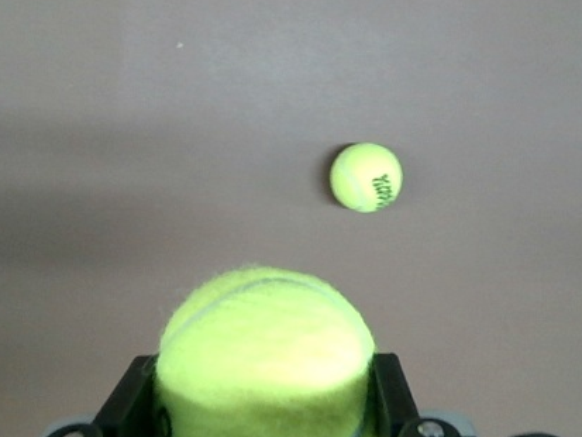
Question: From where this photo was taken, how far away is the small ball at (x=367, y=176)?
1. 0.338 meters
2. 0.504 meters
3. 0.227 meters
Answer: 2. 0.504 meters

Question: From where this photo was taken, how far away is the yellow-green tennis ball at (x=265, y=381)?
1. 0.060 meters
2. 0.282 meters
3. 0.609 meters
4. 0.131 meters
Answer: 4. 0.131 meters

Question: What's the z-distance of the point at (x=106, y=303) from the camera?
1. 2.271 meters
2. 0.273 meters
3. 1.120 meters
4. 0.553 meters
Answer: 4. 0.553 meters

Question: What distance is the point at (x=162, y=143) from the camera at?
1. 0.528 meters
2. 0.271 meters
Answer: 1. 0.528 meters

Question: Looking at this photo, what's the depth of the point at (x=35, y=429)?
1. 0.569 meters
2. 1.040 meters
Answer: 1. 0.569 meters

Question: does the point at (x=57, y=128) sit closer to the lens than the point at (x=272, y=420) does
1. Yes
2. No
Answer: 2. No

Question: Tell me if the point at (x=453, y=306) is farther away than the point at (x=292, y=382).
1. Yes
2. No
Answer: 1. Yes

